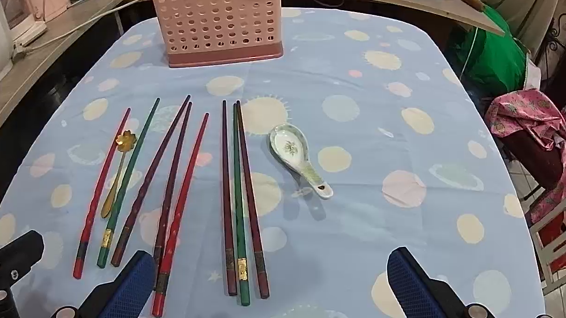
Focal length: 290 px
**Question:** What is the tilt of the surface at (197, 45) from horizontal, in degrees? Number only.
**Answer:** 88

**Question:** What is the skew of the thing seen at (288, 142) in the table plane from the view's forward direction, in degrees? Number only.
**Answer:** 16

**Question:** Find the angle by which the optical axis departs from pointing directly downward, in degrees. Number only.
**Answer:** 39

